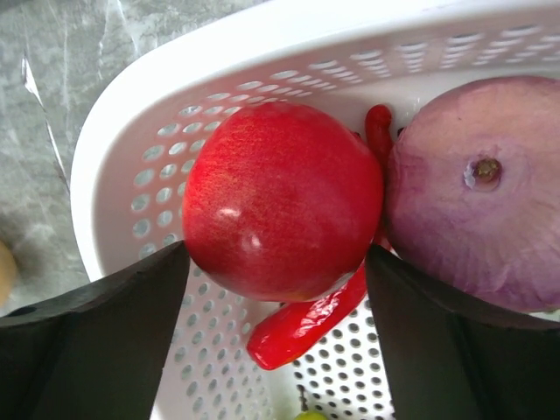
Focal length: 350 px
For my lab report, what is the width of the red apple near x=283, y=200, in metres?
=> approx. 0.066 m
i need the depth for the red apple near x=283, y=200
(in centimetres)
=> approx. 10.7 cm
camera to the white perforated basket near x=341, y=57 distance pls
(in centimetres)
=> approx. 8.8 cm
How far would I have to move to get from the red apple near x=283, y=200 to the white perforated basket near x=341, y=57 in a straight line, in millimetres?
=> approx. 44 mm
